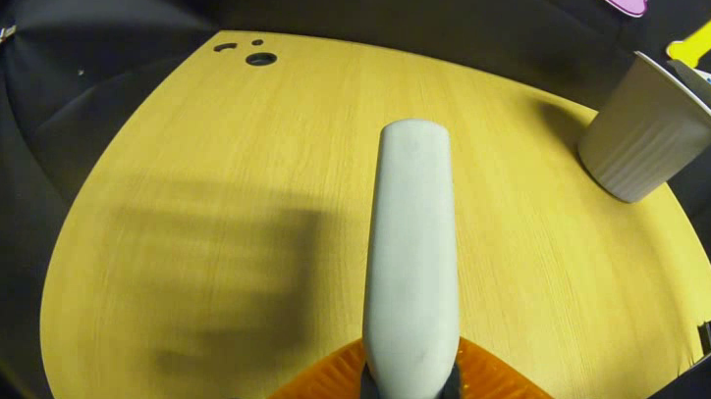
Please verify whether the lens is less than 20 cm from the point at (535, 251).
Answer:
No.
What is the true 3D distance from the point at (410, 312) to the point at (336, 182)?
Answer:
25.4 cm.
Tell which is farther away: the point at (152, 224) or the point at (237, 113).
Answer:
The point at (237, 113).
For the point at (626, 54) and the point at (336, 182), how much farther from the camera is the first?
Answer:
9.7 cm.
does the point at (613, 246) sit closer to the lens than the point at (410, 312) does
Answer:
No.
